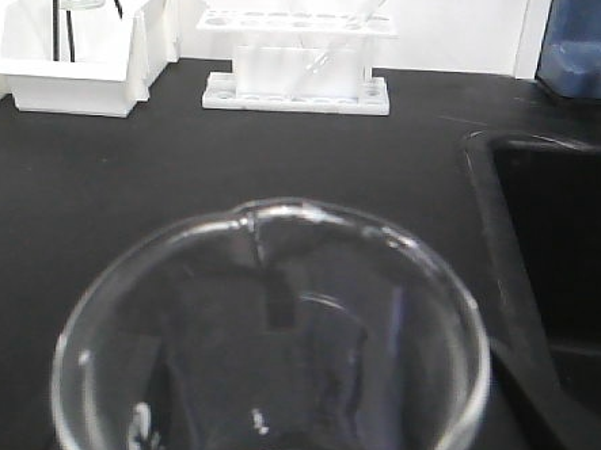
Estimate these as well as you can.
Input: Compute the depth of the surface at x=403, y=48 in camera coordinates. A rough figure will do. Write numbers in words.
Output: Eighty-eight centimetres.
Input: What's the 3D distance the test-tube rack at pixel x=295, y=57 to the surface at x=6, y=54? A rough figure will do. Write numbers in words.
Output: Thirty-two centimetres.
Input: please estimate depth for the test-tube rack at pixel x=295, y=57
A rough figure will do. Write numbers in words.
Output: Seventy-seven centimetres.
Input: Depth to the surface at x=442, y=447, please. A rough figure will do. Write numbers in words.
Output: Nine centimetres.
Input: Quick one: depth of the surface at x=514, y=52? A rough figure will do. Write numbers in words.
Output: Eighty-seven centimetres.
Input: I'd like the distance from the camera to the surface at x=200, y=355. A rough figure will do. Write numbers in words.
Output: Thirteen centimetres.
